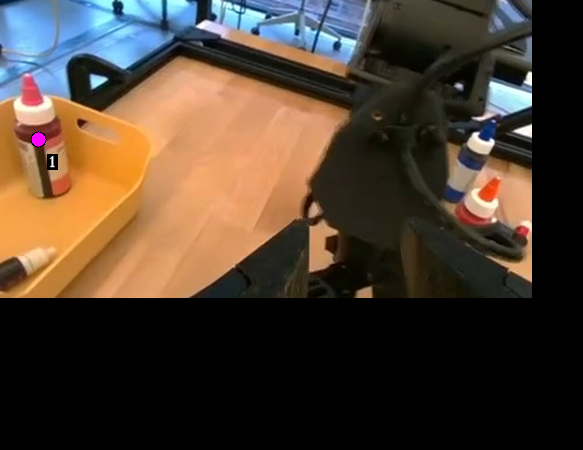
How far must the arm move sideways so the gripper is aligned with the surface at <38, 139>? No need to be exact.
25 cm left.
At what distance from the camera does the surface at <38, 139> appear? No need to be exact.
34 cm.
